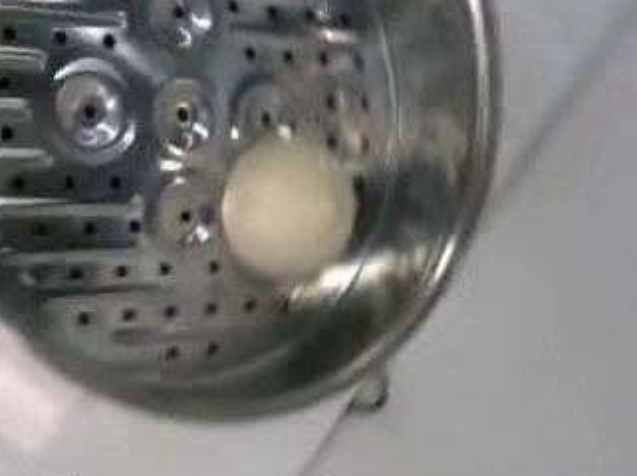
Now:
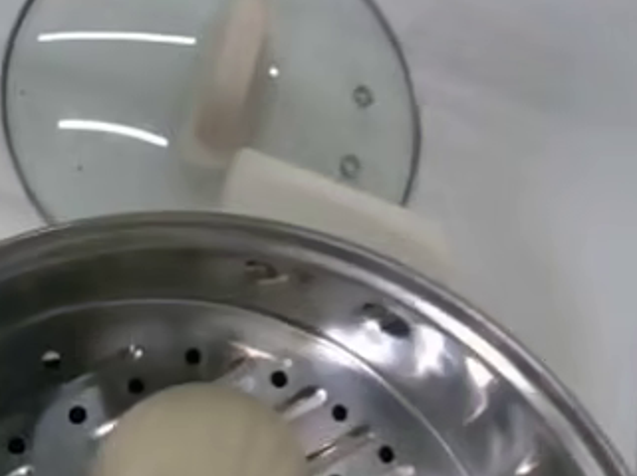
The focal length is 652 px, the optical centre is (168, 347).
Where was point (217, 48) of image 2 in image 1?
out of view
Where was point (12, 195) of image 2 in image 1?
out of view
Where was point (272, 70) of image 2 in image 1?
out of view
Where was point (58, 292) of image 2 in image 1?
out of view
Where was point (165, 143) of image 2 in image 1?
out of view
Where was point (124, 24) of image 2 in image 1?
out of view
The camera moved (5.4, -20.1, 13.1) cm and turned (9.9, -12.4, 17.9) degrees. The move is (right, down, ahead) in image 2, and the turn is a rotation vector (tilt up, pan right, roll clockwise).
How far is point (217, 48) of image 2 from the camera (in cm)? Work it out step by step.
Same point in image 1: out of view, so can't triangulate
Depth by eye ≈ 36.7 cm
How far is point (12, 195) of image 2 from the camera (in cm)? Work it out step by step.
Same point in image 1: out of view, so can't triangulate
Depth by eye ≈ 40.8 cm
